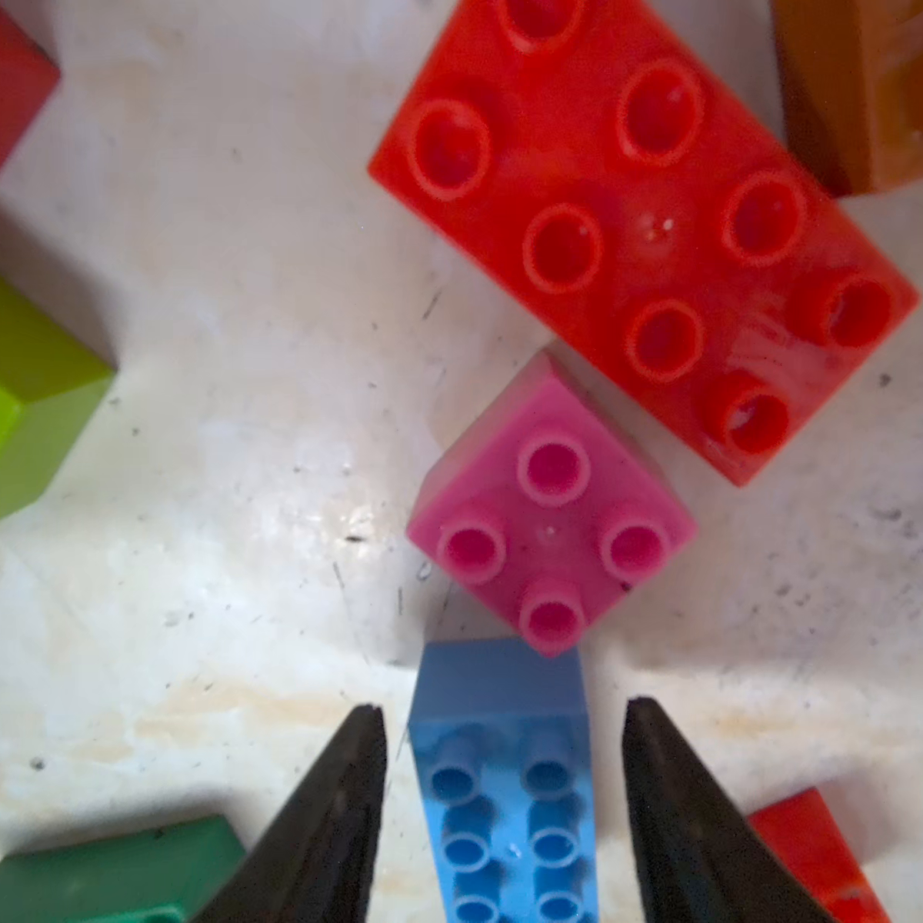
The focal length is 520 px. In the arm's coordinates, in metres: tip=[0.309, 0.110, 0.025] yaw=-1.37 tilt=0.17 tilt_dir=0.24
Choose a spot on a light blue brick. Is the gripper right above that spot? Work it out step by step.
Light blue brick: pixel (502, 792)
Going straight down, the gripper lands at: (499, 750)
Offset right in the picture ≈ 0.000 m
Offset up in the picture ≈ -0.003 m
Picture right, in the arm's axes = (cos(yaw), sin(yaw)) = (cos(-1.37), sin(-1.37)) = (0.199, -0.980)
Picture up, in the arm's axes = (-sin(yaw), cos(yaw)) = (0.980, 0.199)
Move = offset right · picture right + offset up · picture up = 0.000 · (0.199, -0.980) + (-0.003) · (0.980, 0.199) = (-0.003, -0.001) m
Goal = tip + move = (0.309, 0.110) + (-0.003, -0.001) = (0.306, 0.109) m
Length of the move = √((-0.003)² + (-0.001)²) = 0.003 m
Lined up (within 0.02 m)? 0.003 < 0.02, so yes
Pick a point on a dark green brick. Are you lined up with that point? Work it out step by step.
Dark green brick: pixel (106, 879)
Going straight down, the gripper lands at: (499, 750)
Offset right in the picture ≈ -0.089 m
Offset up in the picture ≈ -0.045 m
Picture right, in the arm's axes = (cos(yaw), sin(yaw)) = (cos(-1.37), sin(-1.37)) = (0.199, -0.980)
Picture up, in the arm's axes = (-sin(yaw), cos(yaw)) = (0.980, 0.199)
Move = offset right · picture right + offset up · picture up = -0.089 · (0.199, -0.980) + (-0.045) · (0.980, 0.199) = (-0.062, 0.078) m
Goal = tip + move = (0.309, 0.110) + (-0.062, 0.078) = (0.247, 0.188) m
Length of the move = √((-0.062)² + 0.078²) = 0.100 m
Lined up (within 0.02 m)? 0.100 ≥ 0.02, so no
